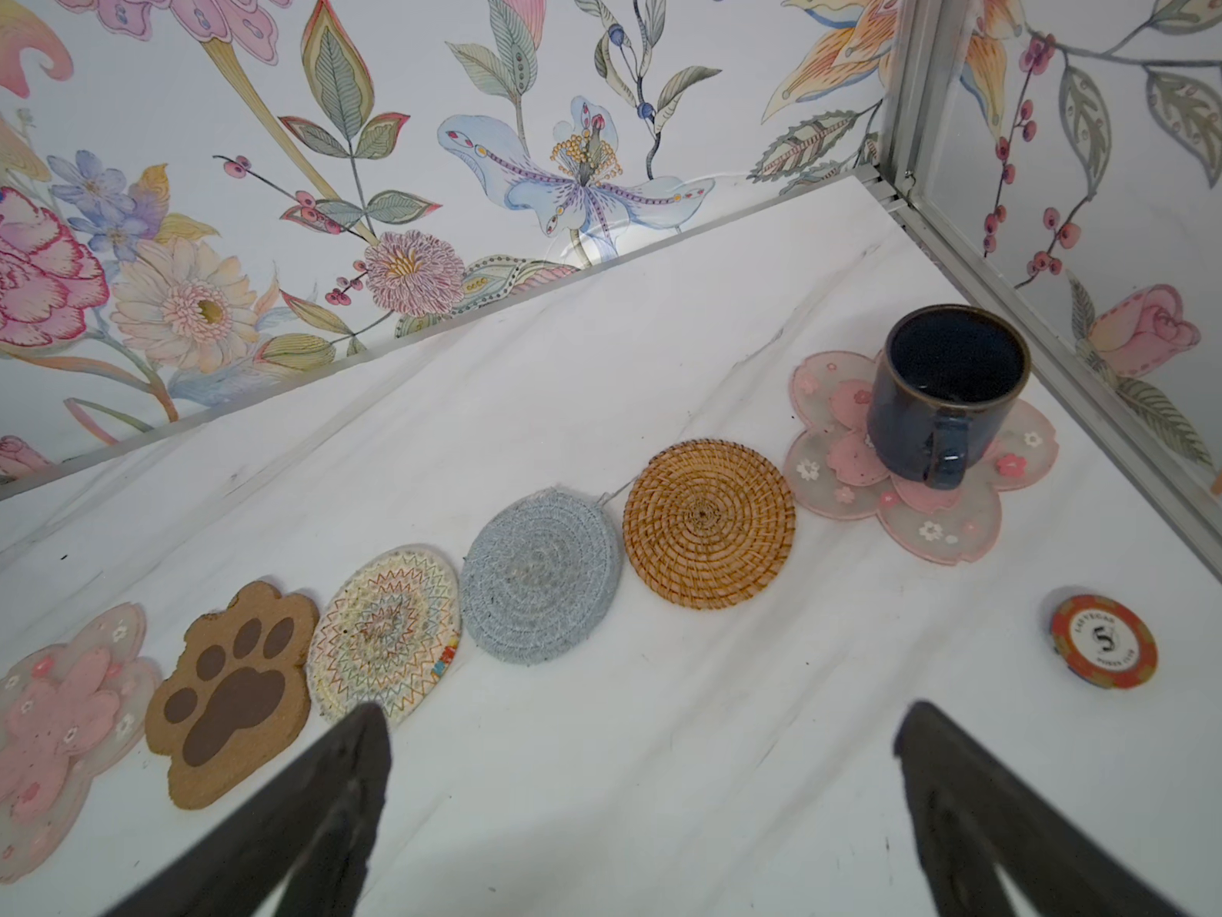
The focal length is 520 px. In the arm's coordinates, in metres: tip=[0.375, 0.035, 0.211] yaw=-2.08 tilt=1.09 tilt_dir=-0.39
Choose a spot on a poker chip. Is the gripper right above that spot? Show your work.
Poker chip: at (1104, 640)
Spot straight below the gripper: (725, 788)
Offset right in the picture ≈ 0.183 m
Offset up in the picture ≈ 0.051 m
Picture right, in the arm's axes = (cos(yaw), sin(yaw)) = (cos(-2.08), sin(-2.08)) = (-0.487, -0.873)
Picture up, in the arm's axes = (-sin(yaw), cos(yaw)) = (0.873, -0.487)
Move = offset right × picture right + offset up × picture up = 0.183 × (-0.487, -0.873) + 0.051 × (0.873, -0.487) = (-0.045, -0.185) m
New position = tip + move = (0.375, 0.035) + (-0.045, -0.185) = (0.330, -0.150) m
Length of the move = √((-0.045)² + (-0.185)²) = 0.190 m
Lined up (within 0.02 m)? 0.190 ≥ 0.02, so no
